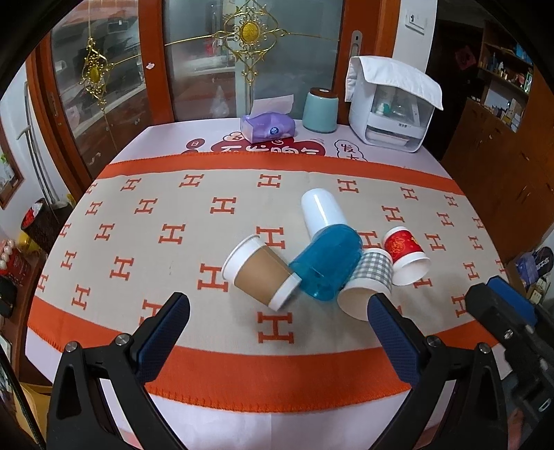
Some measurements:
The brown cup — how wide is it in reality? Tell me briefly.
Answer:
Just about 6 centimeters.
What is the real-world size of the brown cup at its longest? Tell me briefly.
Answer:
Best guess, 9 centimeters.
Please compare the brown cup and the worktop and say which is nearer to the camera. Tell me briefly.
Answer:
It's the brown cup.
